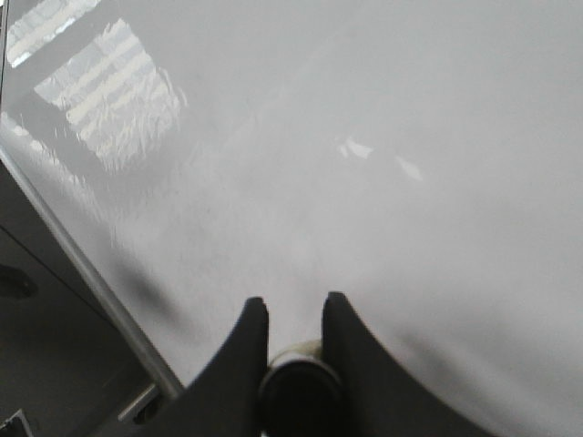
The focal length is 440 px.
- Kindly provide the distance between the surface at x=530, y=93 and the surface at x=233, y=101.
- 6.7 inches
- At what distance from the camera does the surface at x=373, y=129 appear?
- 8.0 inches
- Work out how far the surface at x=22, y=352 is from the camera's viewpoint.
- 43.3 inches
- is the camera less than 16 inches away from the surface at x=267, y=103
Write 1 for yes and 0 for no.
- 1
- How far away from the viewer does the surface at x=530, y=93 sit?
- 6.3 inches
- Find the depth of the surface at x=187, y=213.
- 12.5 inches
- Between the surface at x=233, y=101 and the surface at x=127, y=72, what's closest to the camera?
- The surface at x=233, y=101
- How far apart, point to point, are the surface at x=187, y=213 and the surface at x=127, y=72?
- 6.0 inches
